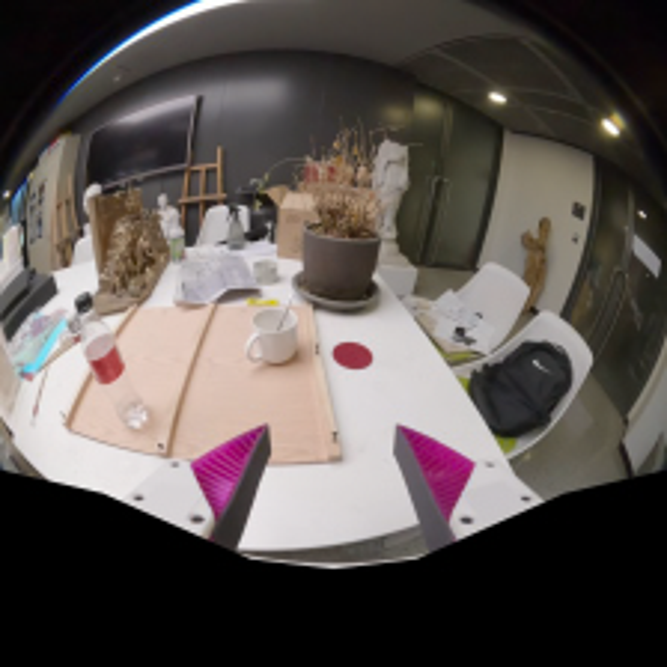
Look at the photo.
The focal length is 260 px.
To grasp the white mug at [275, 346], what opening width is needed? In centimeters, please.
I'd say 7.9 centimeters.
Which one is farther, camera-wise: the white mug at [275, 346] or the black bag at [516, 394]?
Farther: the black bag
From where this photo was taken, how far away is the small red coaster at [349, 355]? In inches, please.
22.6 inches, roughly.
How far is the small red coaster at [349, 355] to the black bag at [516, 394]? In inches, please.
Straight line: 26.4 inches.
